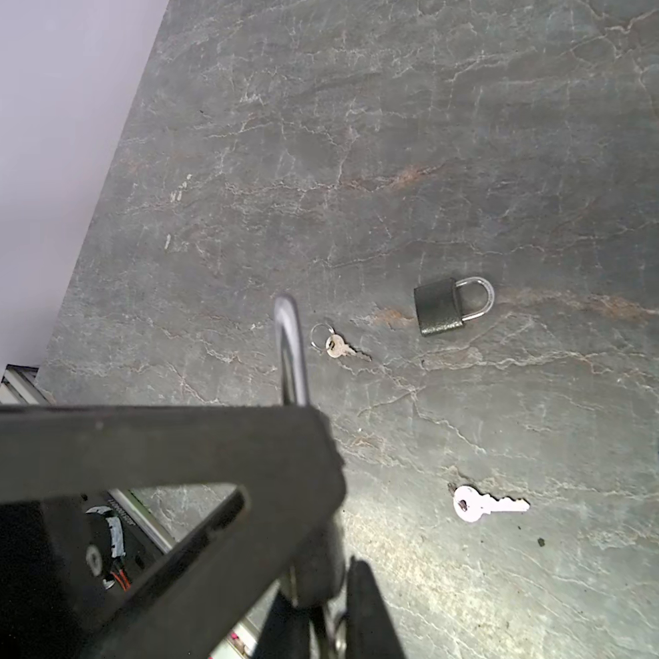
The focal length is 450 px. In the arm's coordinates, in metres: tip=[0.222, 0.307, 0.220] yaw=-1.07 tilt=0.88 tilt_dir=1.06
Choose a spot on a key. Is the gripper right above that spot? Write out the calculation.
Key: pixel (471, 502)
Going straight down, the gripper lands at: (320, 586)
Error right in the picture ≈ -0.023 m (measured in the arm's xy plane; from this camera angle, the point appears right of the landing spot)
Error up in the picture ≈ -0.004 m
Picture right, in the arm's axes = (cos(yaw), sin(yaw)) = (cos(-1.07), sin(-1.07)) = (0.480, -0.877)
Picture up, in the arm's axes = (-sin(yaw), cos(yaw)) = (0.877, 0.480)
Move = error right × picture right + error up × picture up = -0.023 × (0.480, -0.877) + (-0.004) × (0.877, 0.480) = (-0.015, 0.018) m
New position = tip + move = (0.222, 0.307) + (-0.015, 0.018) = (0.207, 0.325) m
Distance to move = √((-0.015)² + 0.018²) = 0.023 m
Lined up (within 0.02 m)? 0.023 ≥ 0.02, so no
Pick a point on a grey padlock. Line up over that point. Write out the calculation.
Grey padlock: pixel (440, 316)
Going straight down, the gripper lands at: (320, 586)
Error right in the picture ≈ -0.029 m (measured in the arm's xy plane; from this camera angle, the point appears right of the landing spot)
Error up in the picture ≈ 0.105 m
Picture right, in the arm's axes = (cos(yaw), sin(yaw)) = (cos(-1.07), sin(-1.07)) = (0.480, -0.877)
Picture up, in the arm's axes = (-sin(yaw), cos(yaw)) = (0.877, 0.480)
Move = error right × picture right + error up × picture up = -0.029 × (0.480, -0.877) + 0.105 × (0.877, 0.480) = (0.078, 0.076) m
New position = tip + move = (0.222, 0.307) + (0.078, 0.076) = (0.300, 0.383) m
Distance to move = √(0.078² + 0.076²) = 0.109 m
Lined up to begin with (within 0.02 m)? 0.109 ≥ 0.02, so no
